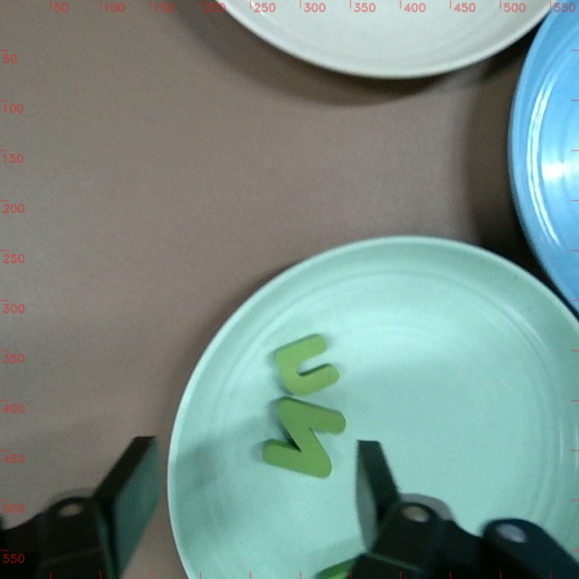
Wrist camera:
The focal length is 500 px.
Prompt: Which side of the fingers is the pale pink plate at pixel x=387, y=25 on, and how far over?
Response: 5.4 cm to the right.

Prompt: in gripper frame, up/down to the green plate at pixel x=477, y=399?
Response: 0.5 cm up.

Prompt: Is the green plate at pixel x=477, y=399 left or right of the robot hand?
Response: Right.

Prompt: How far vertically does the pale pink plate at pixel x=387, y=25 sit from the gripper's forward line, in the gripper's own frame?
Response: 17.2 cm up.

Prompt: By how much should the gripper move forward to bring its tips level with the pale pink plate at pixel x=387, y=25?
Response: 6.9 cm.

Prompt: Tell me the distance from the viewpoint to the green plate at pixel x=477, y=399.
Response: 22.8 cm.

